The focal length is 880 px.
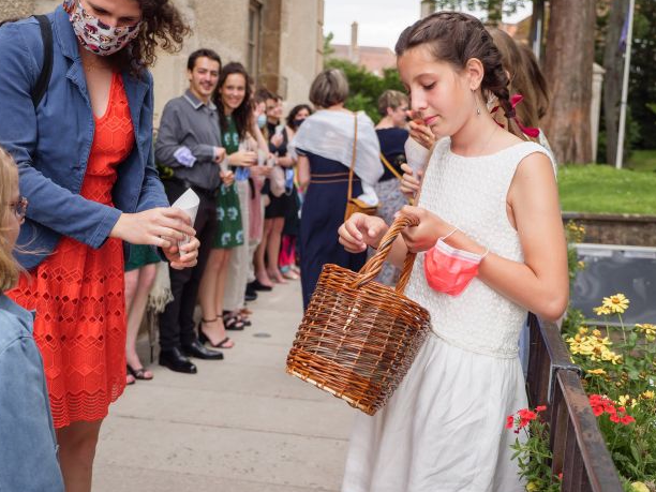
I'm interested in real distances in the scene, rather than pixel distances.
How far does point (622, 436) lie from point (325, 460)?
7.22 feet

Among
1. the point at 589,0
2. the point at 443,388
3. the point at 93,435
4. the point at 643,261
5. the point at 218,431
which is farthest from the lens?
the point at 589,0

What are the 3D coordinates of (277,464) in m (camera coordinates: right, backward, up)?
(-0.25, -4.35, -1.08)

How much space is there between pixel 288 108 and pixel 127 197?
34.9ft

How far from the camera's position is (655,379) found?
9.88ft

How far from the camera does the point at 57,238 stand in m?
2.45

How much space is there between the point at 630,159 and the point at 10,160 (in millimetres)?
32266

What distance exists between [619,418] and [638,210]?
23.8 ft

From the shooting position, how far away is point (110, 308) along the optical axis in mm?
2628

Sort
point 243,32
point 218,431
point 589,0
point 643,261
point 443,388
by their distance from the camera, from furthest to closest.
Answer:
point 589,0 > point 243,32 > point 643,261 > point 218,431 > point 443,388

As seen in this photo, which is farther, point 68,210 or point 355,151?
point 355,151

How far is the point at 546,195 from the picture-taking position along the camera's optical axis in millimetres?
2110

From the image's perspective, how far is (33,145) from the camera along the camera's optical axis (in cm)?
237

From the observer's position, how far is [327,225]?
6.16m

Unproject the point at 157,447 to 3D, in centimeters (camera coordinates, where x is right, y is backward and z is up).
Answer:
(-88, -450, -103)

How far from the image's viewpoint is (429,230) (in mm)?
2117

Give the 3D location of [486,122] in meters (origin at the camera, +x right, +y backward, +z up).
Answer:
(0.41, -2.28, 0.32)

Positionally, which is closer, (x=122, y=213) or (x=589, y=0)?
(x=122, y=213)

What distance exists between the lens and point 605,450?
171 centimetres

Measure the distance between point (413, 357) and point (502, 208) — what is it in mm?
440

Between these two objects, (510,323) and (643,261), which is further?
(643,261)

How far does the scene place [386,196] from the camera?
5910 mm

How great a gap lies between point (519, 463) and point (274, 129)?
7.46 metres
